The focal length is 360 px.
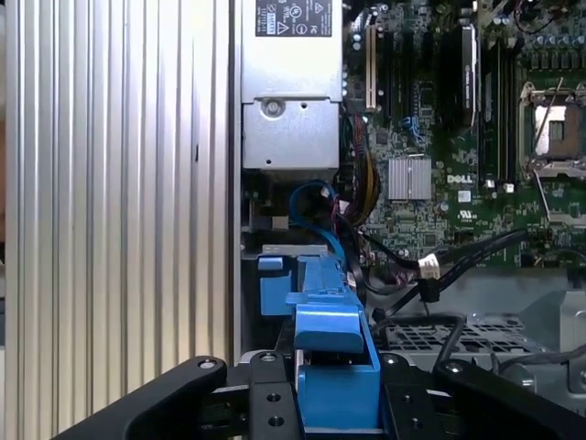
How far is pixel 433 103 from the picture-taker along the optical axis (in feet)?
1.22

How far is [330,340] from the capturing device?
110mm

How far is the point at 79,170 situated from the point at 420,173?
1.219ft

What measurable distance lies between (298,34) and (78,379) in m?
0.42

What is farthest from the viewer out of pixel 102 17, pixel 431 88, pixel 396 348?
pixel 102 17

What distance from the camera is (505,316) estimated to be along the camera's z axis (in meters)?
0.39

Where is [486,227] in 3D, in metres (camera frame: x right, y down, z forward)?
(0.202, 0.004, 0.376)

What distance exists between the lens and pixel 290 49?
23.2cm

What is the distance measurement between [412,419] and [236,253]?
6.41 inches

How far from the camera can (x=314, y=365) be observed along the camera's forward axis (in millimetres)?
110

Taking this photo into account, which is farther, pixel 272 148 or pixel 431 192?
pixel 431 192

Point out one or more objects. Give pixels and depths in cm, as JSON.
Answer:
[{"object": "pale-banded plug", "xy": [428, 269], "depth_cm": 25.8}]

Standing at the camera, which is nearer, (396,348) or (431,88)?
(396,348)

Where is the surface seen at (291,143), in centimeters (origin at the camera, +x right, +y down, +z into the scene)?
(-0.1, -5.2, 23.5)

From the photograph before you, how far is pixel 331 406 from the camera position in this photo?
0.10 metres

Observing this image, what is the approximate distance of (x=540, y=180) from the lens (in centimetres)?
37.3

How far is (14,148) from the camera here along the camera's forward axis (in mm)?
405

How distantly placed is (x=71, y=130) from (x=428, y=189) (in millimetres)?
395
